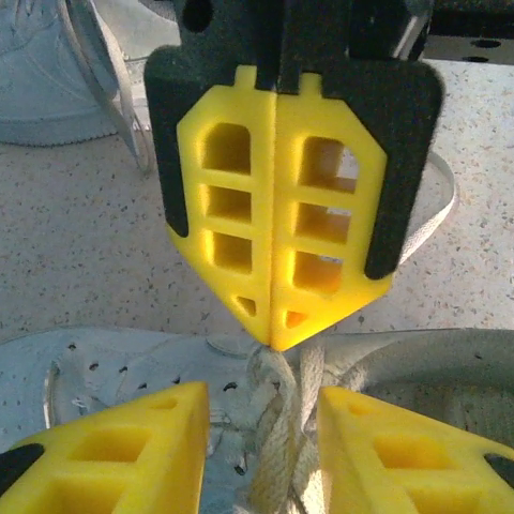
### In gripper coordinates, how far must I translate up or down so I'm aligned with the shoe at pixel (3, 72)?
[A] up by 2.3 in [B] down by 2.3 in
[A] up by 2.3 in

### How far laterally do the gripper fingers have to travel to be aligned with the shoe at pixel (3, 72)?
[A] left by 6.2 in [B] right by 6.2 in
[A] left by 6.2 in

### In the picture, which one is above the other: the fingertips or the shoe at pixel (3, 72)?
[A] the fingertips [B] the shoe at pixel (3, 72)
[B] the shoe at pixel (3, 72)

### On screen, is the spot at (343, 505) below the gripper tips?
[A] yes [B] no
[A] yes

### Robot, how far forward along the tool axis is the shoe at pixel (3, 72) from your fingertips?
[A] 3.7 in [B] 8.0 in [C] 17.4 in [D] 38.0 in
[B] 8.0 in

